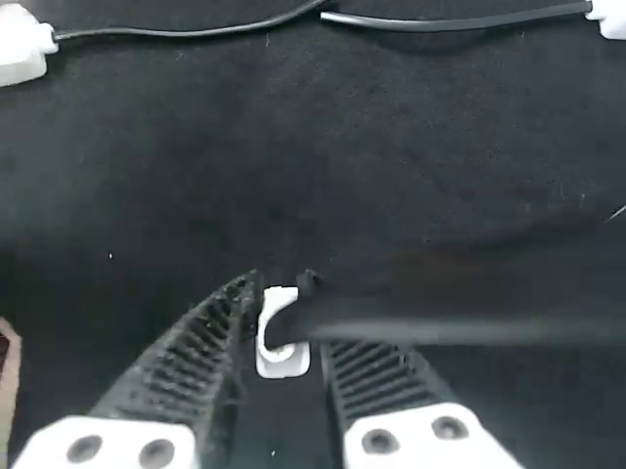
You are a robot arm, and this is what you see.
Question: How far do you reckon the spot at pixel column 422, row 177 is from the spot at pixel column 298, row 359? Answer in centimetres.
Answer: 12.3

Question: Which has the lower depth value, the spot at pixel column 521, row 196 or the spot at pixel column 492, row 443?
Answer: spot at pixel column 492, row 443

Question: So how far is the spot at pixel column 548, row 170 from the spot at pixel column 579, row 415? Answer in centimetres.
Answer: 11.3

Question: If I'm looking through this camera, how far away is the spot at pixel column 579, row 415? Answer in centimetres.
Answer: 20.2

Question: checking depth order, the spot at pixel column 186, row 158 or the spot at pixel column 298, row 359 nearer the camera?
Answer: spot at pixel column 298, row 359

